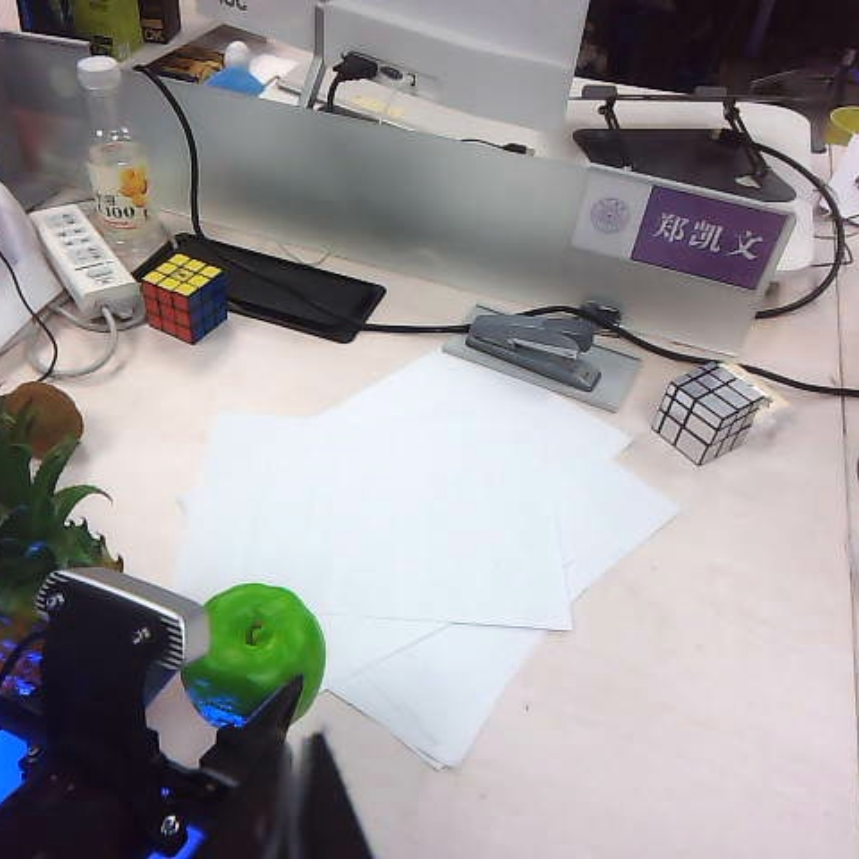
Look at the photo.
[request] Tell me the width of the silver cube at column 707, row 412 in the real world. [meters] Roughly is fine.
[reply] Around 0.09 meters, I'd say.
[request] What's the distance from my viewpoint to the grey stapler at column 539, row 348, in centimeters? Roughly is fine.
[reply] That's 80 centimeters.
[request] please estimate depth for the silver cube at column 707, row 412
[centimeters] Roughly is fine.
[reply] It's about 70 centimeters away.
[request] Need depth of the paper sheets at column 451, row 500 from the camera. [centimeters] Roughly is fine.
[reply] Approximately 68 centimeters.
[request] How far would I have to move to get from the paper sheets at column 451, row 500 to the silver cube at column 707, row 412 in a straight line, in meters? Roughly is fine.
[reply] About 0.23 meters.
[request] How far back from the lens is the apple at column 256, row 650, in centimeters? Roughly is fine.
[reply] Close to 43 centimeters.
